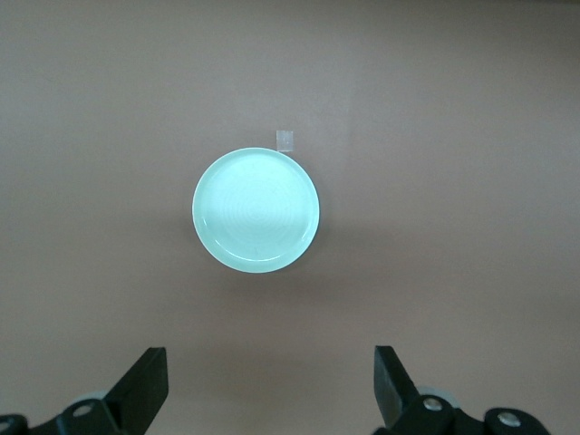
Operator: How close are the fingertips to the small tape square seen at <285, 140>, distance-wise? (Unit: millimeters) Leave out the unit.
Robot: 394
